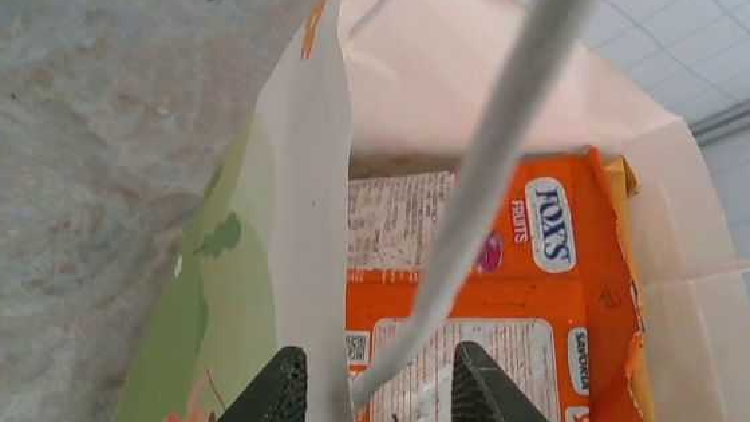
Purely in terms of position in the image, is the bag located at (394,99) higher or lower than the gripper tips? In the image, the bag located at (394,99) appears higher than the gripper tips.
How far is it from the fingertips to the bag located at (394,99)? Close to 13.7 cm.
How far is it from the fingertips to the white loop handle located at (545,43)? Close to 12.3 cm.
